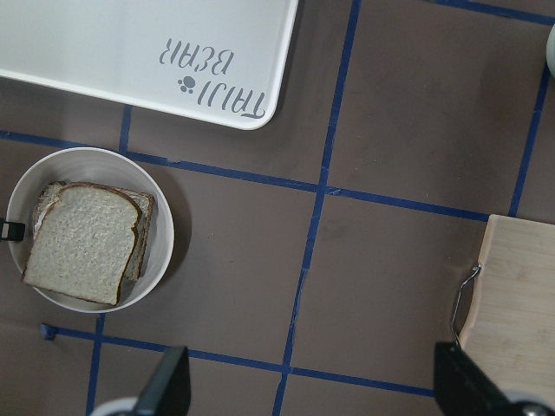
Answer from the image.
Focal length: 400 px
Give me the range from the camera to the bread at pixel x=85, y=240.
Roughly 18.2 in from the viewpoint.
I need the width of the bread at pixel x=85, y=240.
I'd estimate 4.0 in.
